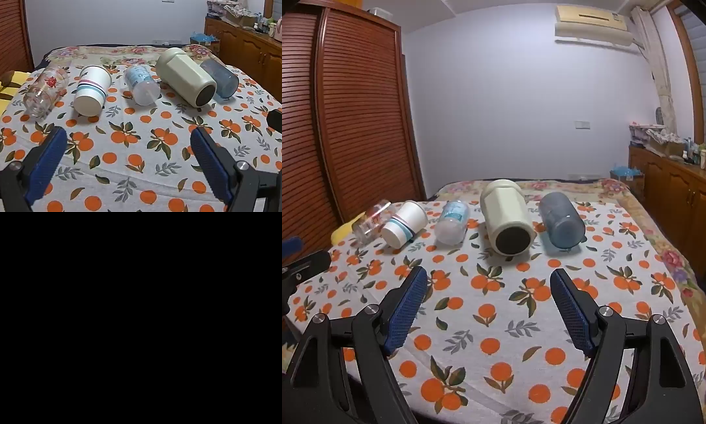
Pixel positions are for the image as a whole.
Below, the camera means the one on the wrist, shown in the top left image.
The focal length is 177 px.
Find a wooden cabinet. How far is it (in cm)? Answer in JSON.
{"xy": [260, 57], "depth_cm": 132.3}
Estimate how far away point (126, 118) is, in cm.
31.9
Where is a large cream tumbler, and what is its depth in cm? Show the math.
Pixel: (184, 76)
Edges: (174, 90), (197, 64)
Size in pixels = √((197 − 174)² + (90 − 64)²) = 35 px
Actual size ≈ 7.4 cm
Distance = focal length × actual size / size in pixels = 177 × 7.4 / 35 = 37.4 cm
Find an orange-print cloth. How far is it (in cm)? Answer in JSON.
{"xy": [130, 165], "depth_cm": 22.7}
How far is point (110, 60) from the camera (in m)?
1.262
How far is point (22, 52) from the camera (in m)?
1.093
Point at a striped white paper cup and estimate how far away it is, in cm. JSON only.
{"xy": [93, 90], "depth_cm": 30.4}
